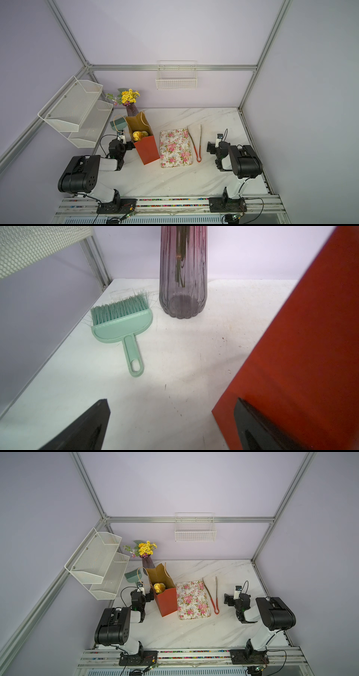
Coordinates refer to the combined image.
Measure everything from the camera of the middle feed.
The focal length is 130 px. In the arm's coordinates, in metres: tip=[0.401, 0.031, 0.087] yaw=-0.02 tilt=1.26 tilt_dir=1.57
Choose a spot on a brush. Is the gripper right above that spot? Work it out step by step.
Brush: at (120, 326)
Where the gripper would land: (179, 429)
Offset right in the picture: about -0.116 m
Offset up in the picture: about 0.161 m
Picture right, in the arm's axes = (cos(yaw), sin(yaw)) = (cos(-0.02), sin(-0.02)) = (1.000, -0.020)
Picture up, in the arm's axes = (-sin(yaw), cos(yaw)) = (0.020, 1.000)
Move = offset right * picture right + offset up * picture up = -0.116 * (1.000, -0.020) + 0.161 * (0.020, 1.000) = (-0.113, 0.163) m
Target = tip + move = (0.401, 0.031) + (-0.113, 0.163) = (0.288, 0.194) m
Distance to move = sqrt((-0.113)^2 + 0.163^2) = 0.198 m
Lined up (within 0.02 m)? 0.198 >= 0.02, so no
